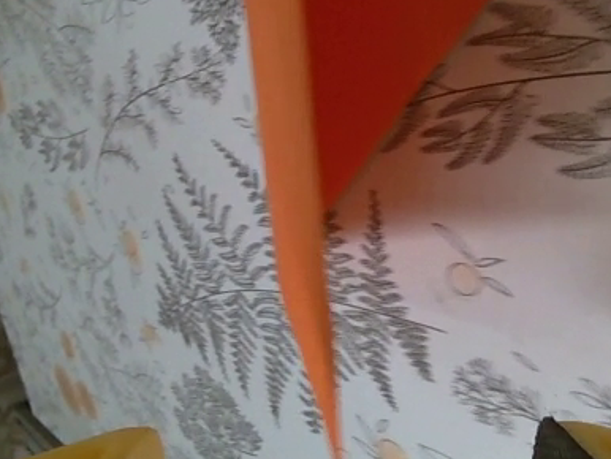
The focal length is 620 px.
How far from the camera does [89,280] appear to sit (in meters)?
0.336

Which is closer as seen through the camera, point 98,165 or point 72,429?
point 98,165

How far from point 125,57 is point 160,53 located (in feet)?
0.090

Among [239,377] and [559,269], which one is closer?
[559,269]

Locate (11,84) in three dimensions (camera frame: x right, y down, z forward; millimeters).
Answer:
(-157, -78, 338)

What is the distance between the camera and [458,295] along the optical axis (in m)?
0.137

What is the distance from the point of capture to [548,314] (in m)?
0.120

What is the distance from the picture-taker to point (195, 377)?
0.871 ft

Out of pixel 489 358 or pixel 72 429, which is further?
pixel 72 429

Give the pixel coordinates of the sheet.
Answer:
(311, 233)

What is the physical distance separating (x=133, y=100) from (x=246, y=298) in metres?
0.086

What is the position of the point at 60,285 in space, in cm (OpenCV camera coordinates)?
(-14.6, 3.4, 38.1)

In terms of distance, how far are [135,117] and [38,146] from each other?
124 mm

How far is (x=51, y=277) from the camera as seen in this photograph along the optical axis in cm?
39.1

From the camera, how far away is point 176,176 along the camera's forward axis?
225 mm

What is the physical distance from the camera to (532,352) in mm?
126

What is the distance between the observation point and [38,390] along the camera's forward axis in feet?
1.731

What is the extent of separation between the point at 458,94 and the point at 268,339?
0.383ft
